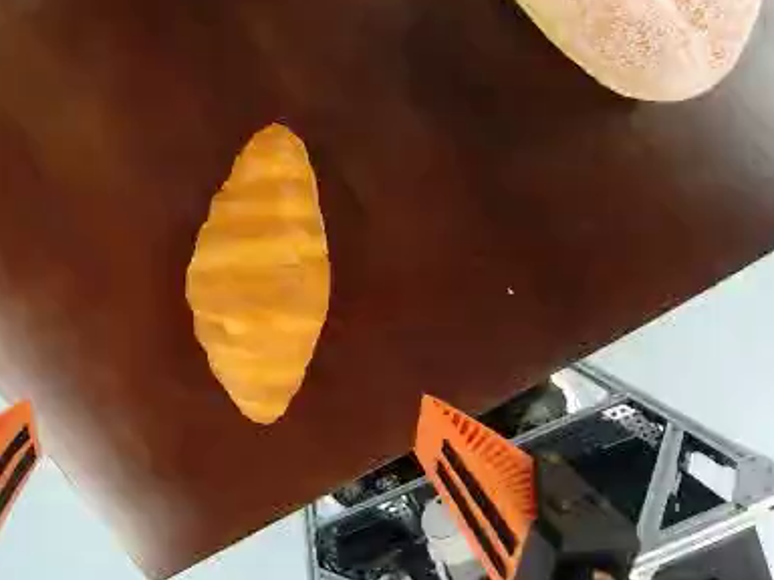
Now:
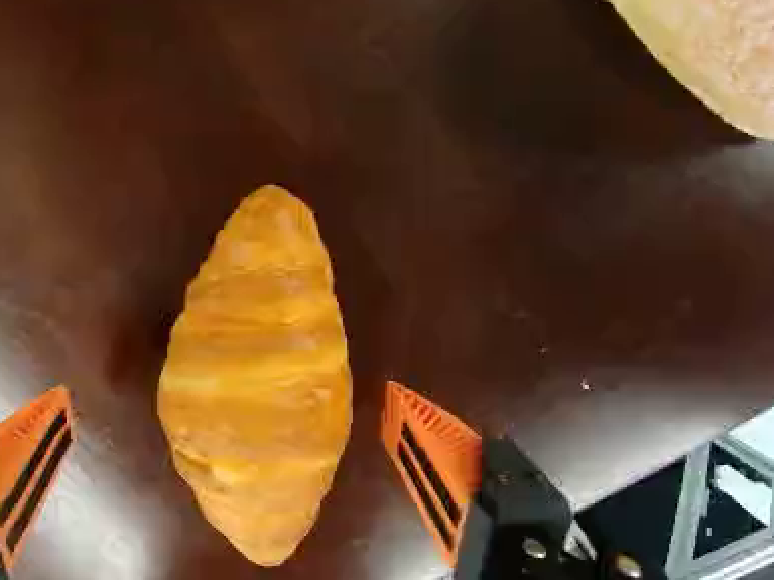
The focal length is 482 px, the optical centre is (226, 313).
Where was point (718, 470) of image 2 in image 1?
[690, 456]
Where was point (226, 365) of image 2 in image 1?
[239, 245]
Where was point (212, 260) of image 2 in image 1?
[231, 176]
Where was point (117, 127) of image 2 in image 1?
[167, 85]
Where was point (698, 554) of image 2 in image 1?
[664, 525]
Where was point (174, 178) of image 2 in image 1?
[206, 123]
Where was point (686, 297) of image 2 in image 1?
[587, 222]
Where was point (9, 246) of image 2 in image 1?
[80, 172]
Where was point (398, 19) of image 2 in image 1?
[369, 11]
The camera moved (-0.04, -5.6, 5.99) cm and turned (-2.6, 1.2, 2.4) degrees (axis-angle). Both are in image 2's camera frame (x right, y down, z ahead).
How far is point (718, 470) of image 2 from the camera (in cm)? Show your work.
Same point in image 1: (690, 456)
Lens distortion: too large to triangulate
Estimated depth: about 53.4 cm
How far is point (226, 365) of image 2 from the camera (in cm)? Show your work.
Same point in image 1: (239, 245)
Lens distortion: small
With the camera's turn undone = (239, 245) rotated by (2.6, -1.2, -2.4) degrees = (226, 222)
Parallax in y = 222 - 365 = -143 px
Pixels from centre = 222 - 313 = -91 px
Depth = (focal length * move down - pixels from centre * move ahead) / parallax = (482 * (-5.6) - (-91) * 5.99) / (-143) = (-2699.2 - (-545.09)) / (-143) = -2154.11 / (-143) = 15.1 cm
